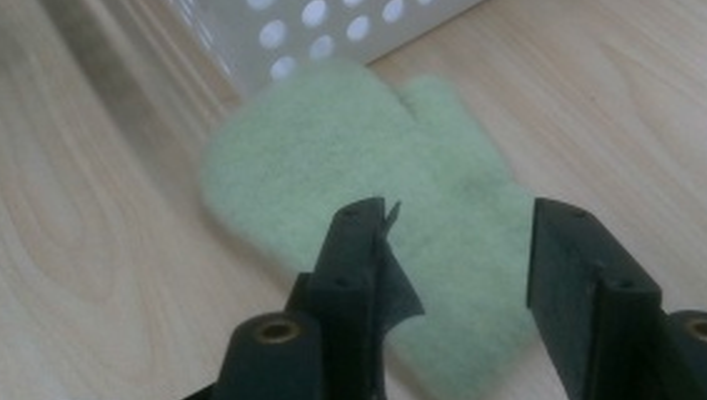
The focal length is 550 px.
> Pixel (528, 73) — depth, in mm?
200 mm
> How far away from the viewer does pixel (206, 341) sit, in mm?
163 mm
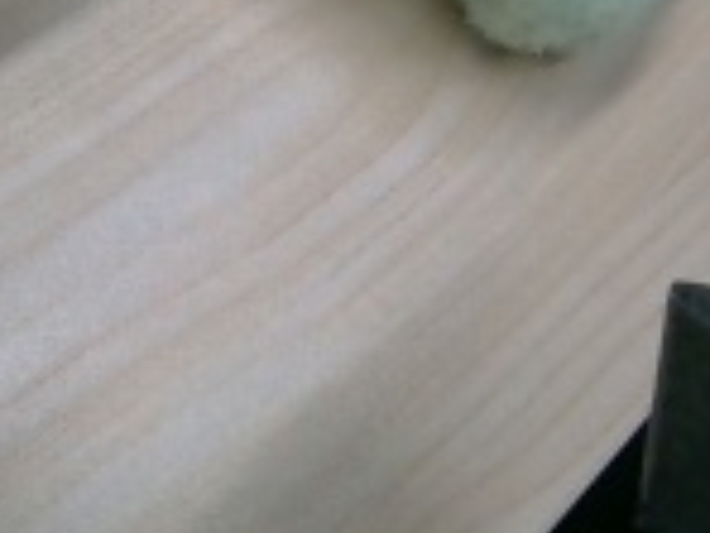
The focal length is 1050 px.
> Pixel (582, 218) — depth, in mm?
153 mm
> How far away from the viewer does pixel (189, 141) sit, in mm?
139 mm
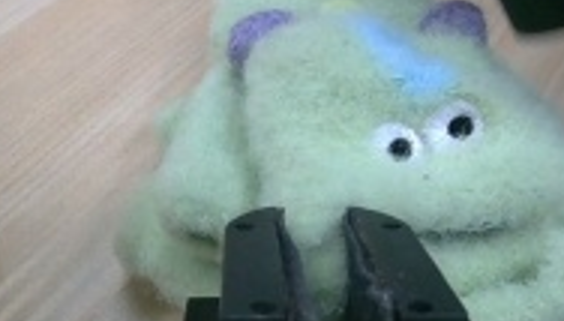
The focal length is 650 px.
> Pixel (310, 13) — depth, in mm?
130 mm
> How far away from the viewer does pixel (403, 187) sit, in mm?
102 mm
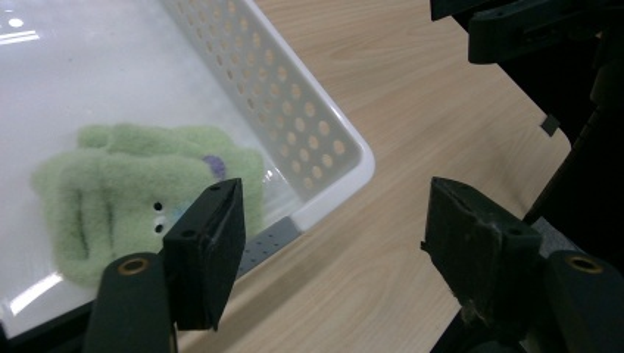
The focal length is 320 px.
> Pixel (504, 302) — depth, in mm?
68 mm
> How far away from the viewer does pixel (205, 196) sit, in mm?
88 mm
